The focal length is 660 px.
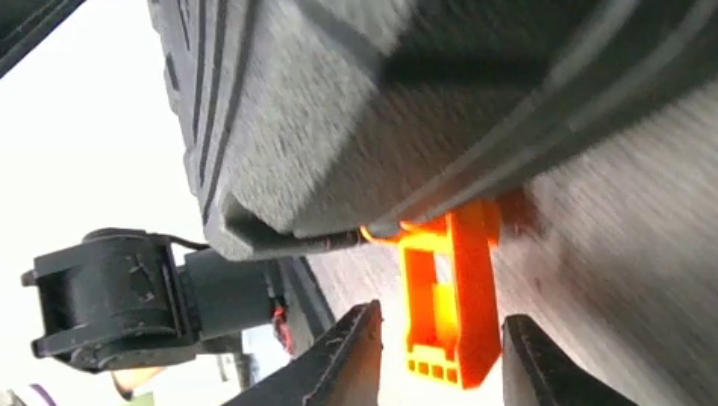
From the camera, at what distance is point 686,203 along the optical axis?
0.346ft

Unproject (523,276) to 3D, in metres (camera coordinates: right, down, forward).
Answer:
(0.042, 0.019, 0.164)

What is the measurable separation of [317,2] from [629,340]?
95 mm

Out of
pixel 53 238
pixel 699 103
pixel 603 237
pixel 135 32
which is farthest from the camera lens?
pixel 53 238

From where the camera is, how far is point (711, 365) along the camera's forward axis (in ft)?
0.346

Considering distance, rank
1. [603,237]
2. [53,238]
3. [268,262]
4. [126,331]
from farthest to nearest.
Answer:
[53,238] > [268,262] > [126,331] > [603,237]

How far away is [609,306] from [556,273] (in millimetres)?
19

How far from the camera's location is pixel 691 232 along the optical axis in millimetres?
105

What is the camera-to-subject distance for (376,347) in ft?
0.478

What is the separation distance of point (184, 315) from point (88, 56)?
13.47 inches

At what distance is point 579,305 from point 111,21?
0.624 metres

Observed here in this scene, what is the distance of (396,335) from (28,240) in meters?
0.586

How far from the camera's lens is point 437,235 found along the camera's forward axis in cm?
14.7

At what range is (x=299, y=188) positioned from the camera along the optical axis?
110 mm

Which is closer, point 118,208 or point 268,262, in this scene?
point 268,262

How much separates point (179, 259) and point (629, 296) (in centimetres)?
41.2

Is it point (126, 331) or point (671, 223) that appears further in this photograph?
point (126, 331)

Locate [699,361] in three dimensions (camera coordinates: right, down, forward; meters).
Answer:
(0.061, 0.028, 0.108)

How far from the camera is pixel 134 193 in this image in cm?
75.5

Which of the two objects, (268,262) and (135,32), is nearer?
(268,262)

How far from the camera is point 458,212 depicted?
0.144 metres

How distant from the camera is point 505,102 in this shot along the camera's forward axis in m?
0.077

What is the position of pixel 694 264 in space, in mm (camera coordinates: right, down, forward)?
(58, 10, 106)
